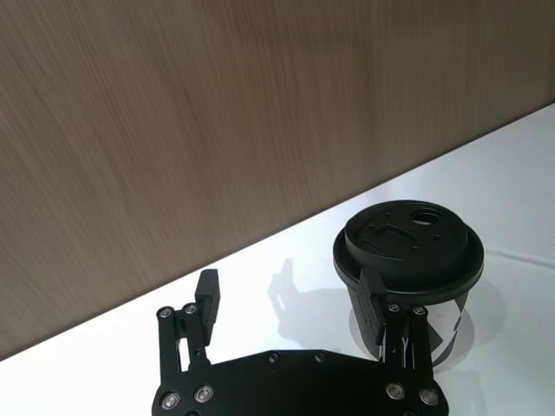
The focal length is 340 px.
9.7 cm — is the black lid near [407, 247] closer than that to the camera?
No.
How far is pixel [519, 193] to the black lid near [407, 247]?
In the real scene, pixel [519, 193] and the black lid near [407, 247] are separated by 30.8 cm, point to point.
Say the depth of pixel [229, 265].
The estimated depth of pixel [229, 265] from the camera is 41.4 cm.
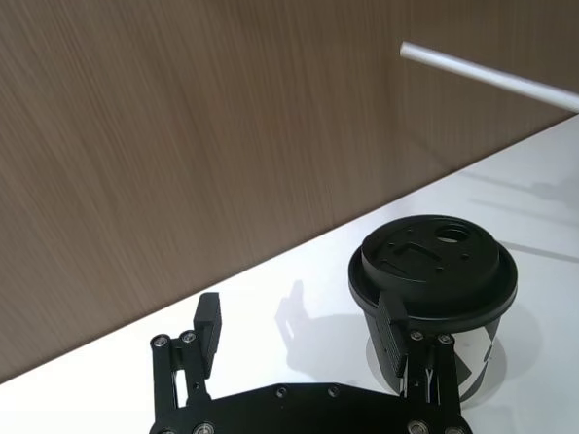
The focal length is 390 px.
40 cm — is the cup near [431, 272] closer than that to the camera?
Yes.
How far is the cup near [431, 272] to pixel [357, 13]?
In the real scene, the cup near [431, 272] and pixel [357, 13] are separated by 26.5 cm, point to point.
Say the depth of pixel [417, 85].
The estimated depth of pixel [417, 85] from the camera is 40.6 cm.
